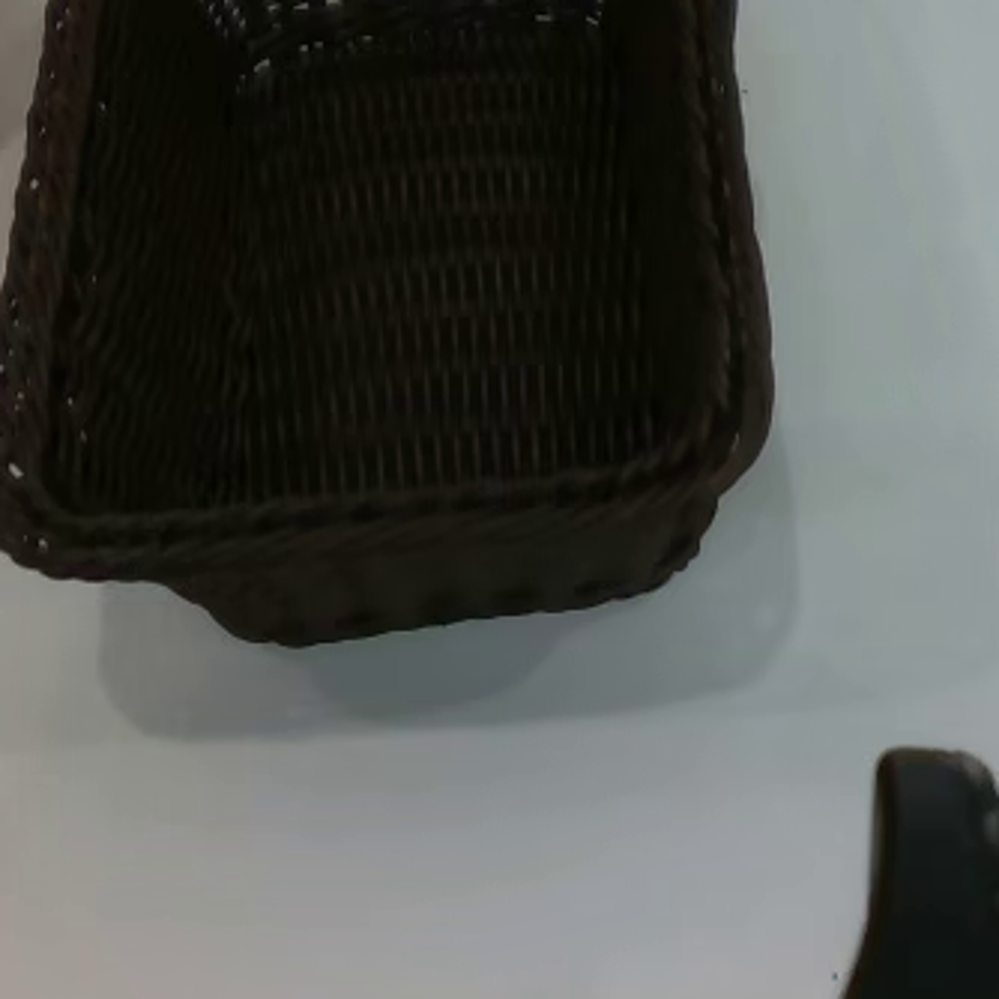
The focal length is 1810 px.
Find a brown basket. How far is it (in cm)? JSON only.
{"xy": [381, 333], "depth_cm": 56.5}
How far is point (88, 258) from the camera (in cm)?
49.0
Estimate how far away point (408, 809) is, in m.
0.485
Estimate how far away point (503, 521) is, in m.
0.425
